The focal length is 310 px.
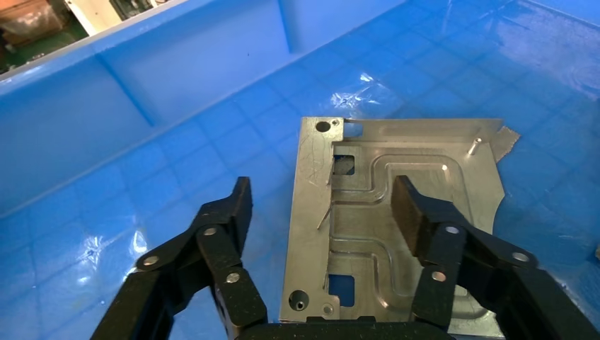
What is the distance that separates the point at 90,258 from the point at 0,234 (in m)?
0.090

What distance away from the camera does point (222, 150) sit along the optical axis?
256 mm

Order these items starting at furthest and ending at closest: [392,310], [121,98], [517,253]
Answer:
1. [121,98]
2. [392,310]
3. [517,253]

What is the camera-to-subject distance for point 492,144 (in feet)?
0.708

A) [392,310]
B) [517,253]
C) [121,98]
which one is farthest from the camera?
[121,98]

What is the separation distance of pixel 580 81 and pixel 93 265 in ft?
1.307

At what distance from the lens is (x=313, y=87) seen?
28.6 centimetres

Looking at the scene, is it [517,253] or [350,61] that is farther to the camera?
[350,61]

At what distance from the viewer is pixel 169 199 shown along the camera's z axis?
9.21 inches

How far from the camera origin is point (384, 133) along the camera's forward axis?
0.220 m

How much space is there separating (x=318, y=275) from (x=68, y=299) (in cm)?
16.9

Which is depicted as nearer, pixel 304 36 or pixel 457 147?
pixel 457 147

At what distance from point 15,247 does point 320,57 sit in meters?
0.301

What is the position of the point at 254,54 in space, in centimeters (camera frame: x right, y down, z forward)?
(-4.2, -10.9, 28.1)

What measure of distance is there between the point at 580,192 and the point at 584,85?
0.109 meters

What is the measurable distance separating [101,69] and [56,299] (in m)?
0.159

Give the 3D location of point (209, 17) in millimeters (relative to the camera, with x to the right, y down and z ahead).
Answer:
(-70, -120, 235)

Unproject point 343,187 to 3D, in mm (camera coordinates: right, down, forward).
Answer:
(29, 9, 206)

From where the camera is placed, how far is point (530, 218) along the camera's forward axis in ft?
0.625

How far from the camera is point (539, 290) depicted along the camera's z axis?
87 mm

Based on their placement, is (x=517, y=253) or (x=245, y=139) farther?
(x=245, y=139)

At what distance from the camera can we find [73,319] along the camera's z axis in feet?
0.625

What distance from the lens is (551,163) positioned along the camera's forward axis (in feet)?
0.689
